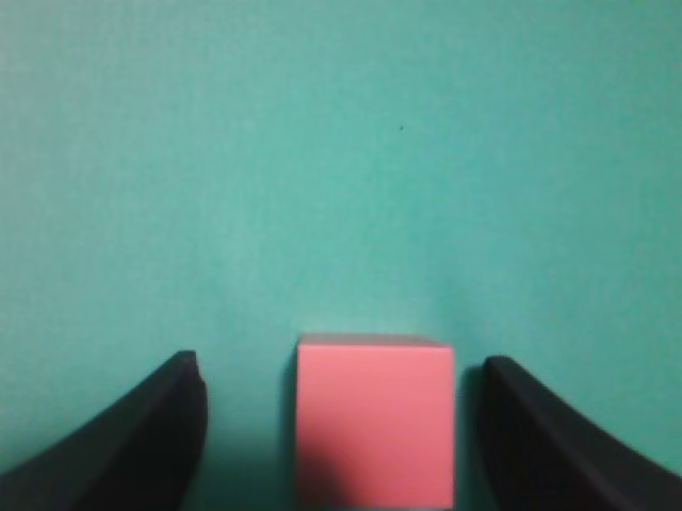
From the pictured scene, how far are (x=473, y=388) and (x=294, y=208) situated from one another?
63 mm

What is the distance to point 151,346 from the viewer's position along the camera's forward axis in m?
0.13

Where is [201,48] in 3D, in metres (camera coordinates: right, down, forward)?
(-0.037, -0.049, 0.137)

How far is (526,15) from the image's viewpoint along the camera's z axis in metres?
0.14

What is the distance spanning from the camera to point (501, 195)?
13.6cm

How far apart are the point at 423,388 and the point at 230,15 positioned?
10.6 cm

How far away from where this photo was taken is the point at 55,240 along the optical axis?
0.13 m

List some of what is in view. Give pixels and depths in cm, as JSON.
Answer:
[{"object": "lone cube", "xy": [373, 421], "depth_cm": 10.0}]

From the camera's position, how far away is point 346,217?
0.13 m

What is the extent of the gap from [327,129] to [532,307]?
6.9cm

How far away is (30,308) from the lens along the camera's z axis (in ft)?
0.41

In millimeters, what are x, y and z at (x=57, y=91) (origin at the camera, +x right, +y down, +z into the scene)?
(-72, -37, 133)

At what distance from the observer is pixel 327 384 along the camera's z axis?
100 mm

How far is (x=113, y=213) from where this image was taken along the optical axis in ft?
0.43

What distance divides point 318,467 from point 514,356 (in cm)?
6.0
